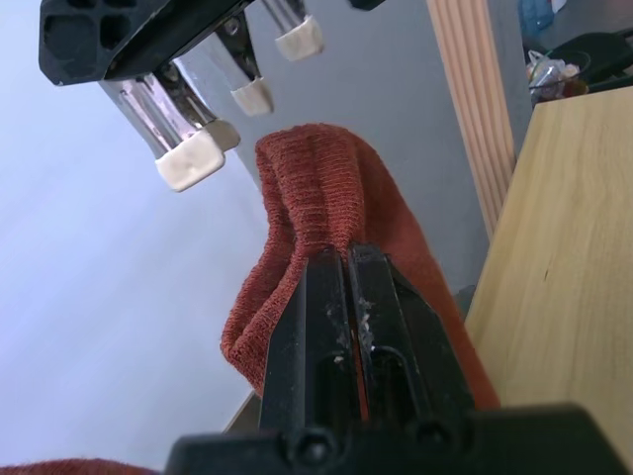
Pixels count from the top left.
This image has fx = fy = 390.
> how far away is pixel (258, 349) from the camera in this shot
In inches, please. Reply in plain English.
Pixel (258, 349) sits 4.2 inches from the camera.
> Which would the camera see as farther away: the rust red sock seen at (316, 189) or pixel (60, 328)? Reply in plain English.
Of the rust red sock seen at (316, 189) and pixel (60, 328), the more distant from the viewpoint is pixel (60, 328).
> Estimate the camera's range to pixel (348, 354). In inches, please. Reply in plain English.
Pixel (348, 354) sits 2.6 inches from the camera.
